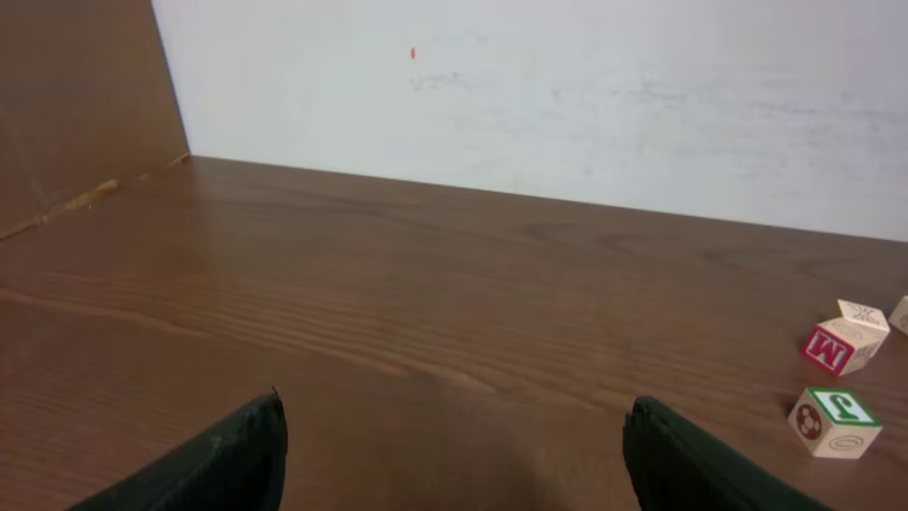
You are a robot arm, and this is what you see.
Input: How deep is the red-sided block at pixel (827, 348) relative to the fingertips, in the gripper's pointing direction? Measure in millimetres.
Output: 214 mm
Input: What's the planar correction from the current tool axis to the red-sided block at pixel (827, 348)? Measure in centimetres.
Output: 28.6 cm right, then 14.5 cm down
